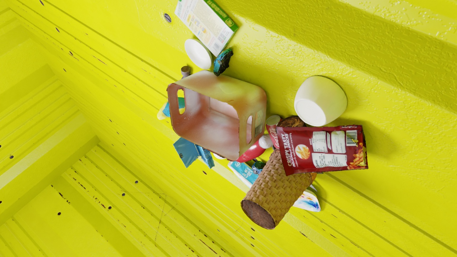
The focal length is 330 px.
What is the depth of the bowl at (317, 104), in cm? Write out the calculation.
Edges: (294, 101), (347, 101)
True size ≈ 12.2 cm
Size in pixels = 347 - 294 = 53 px
Depth = focal length * true size / size in pixels = 330 * 12.2 / 53 = 76.0 cm
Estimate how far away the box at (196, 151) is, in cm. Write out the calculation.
Edges: (173, 145), (214, 165)
True size ≈ 18.6 cm
Size in pixels = sqrt((214 - 173)^2 + (165 - 145)^2) = 46 px
Depth = focal length * true size / size in pixels = 330 * 18.6 / 46 = 133.4 cm
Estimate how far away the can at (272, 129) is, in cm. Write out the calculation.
Edges: (276, 114), (274, 147)
True size ≈ 9.6 cm
Size in pixels = sqrt((276 - 274)^2 + (147 - 114)^2) = 33 px
Depth = focal length * true size / size in pixels = 330 * 9.6 / 33 = 96.0 cm
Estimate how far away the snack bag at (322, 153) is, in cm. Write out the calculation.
Edges: (280, 151), (366, 144)
True size ≈ 21.0 cm
Size in pixels = sqrt((366 - 280)^2 + (151 - 144)^2) = 86 px
Depth = focal length * true size / size in pixels = 330 * 21.0 / 86 = 80.6 cm
